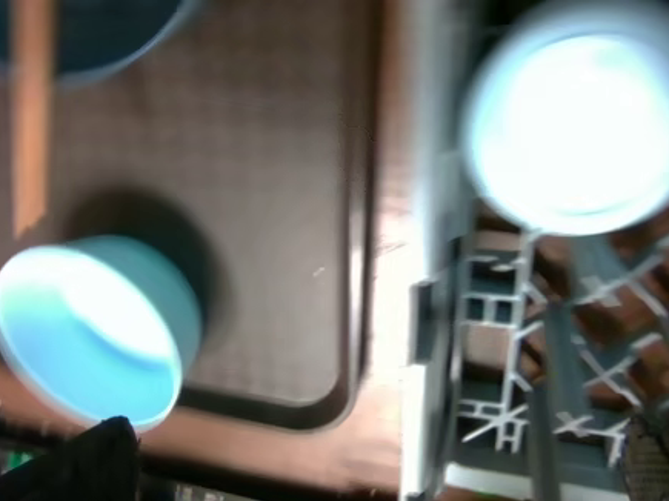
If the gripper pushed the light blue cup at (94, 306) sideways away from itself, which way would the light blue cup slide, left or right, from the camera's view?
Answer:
left
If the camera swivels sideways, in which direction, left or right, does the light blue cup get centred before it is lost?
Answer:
left
